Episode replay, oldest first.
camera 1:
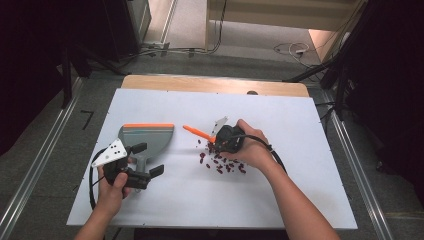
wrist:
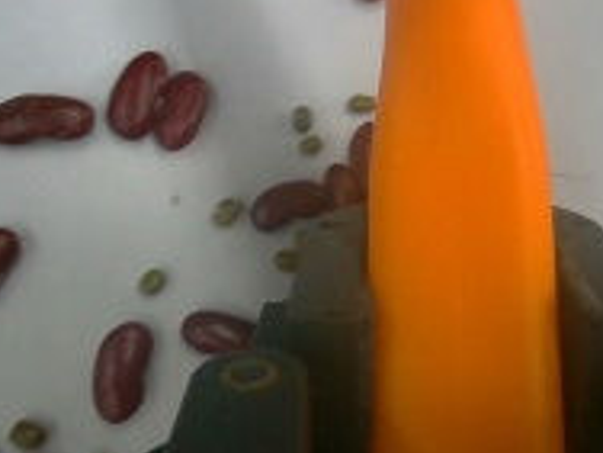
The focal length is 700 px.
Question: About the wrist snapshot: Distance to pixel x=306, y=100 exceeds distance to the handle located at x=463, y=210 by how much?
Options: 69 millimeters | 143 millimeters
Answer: 69 millimeters

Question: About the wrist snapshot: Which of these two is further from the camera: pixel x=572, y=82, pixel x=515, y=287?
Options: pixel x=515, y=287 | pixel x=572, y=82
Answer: pixel x=572, y=82

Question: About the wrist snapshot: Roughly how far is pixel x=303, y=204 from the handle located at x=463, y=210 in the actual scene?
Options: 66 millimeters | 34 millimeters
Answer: 66 millimeters

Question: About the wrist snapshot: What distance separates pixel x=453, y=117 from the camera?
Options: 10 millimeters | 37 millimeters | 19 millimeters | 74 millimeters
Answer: 74 millimeters

